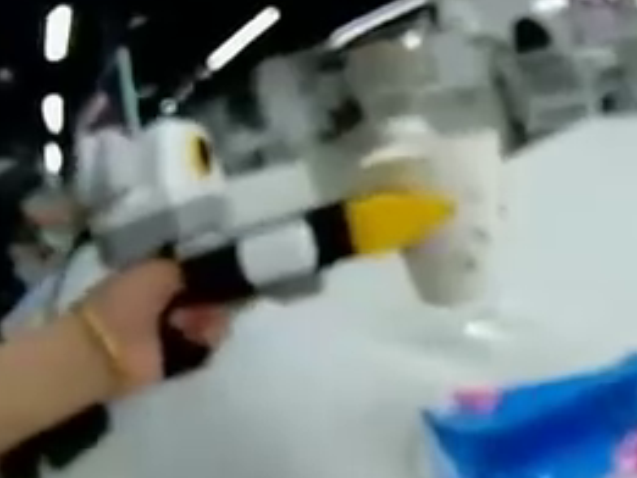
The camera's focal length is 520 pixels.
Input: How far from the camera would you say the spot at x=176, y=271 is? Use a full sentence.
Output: Measured from the camera, the spot at x=176, y=271 is 251 mm away.
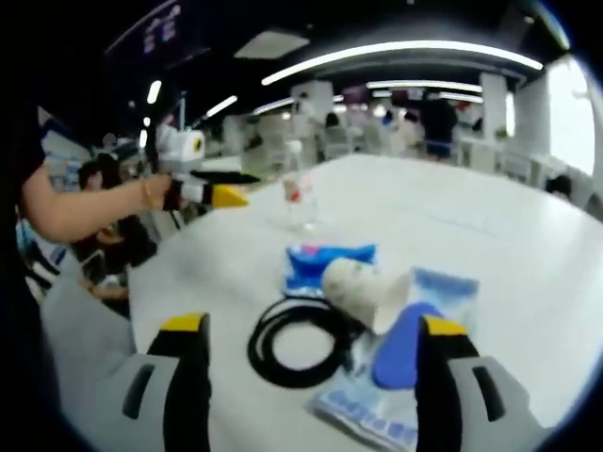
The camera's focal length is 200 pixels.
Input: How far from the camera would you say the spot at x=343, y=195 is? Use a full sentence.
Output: Measured from the camera, the spot at x=343, y=195 is 551 mm away.
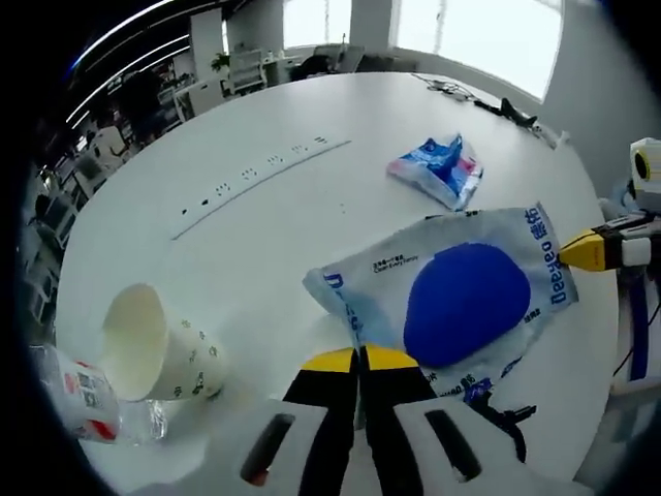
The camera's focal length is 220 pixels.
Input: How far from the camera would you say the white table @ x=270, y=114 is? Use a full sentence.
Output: Measured from the camera, the white table @ x=270, y=114 is 401 mm away.
